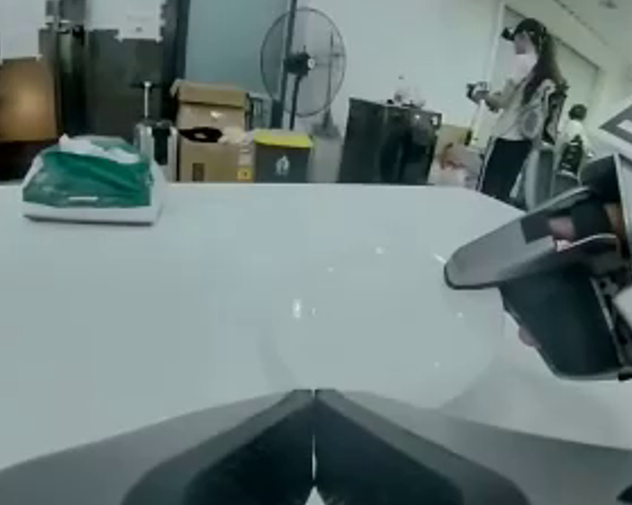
Is it pixel [243, 23] or pixel [155, 3] that's closer to the camera?
Answer:
Of the two, pixel [243, 23] and pixel [155, 3], the one nearest the camera is pixel [155, 3].
If I'm looking through this camera, how far away is pixel [39, 275]?
Answer:
By my estimate, pixel [39, 275] is 0.9 ft from the camera.
How much further away from here is pixel [223, 39] than pixel [91, 241]?
Answer:
The difference in camera distance, pixel [223, 39] minus pixel [91, 241], is 7.0 ft.
Tell me which of pixel [304, 118] and pixel [189, 96] is more distant from the lens.
Answer:
For pixel [304, 118] versus pixel [189, 96], the deeper object is pixel [304, 118].
What is the Euclidean distance between pixel [304, 118] and pixel [189, 96]?
Answer:
Between pixel [304, 118] and pixel [189, 96], the distance is 3.2 ft.
How distant is pixel [155, 3] from pixel [39, 275]?
Answer:
The segment joining pixel [39, 275] and pixel [155, 3] has a length of 9.2 ft.
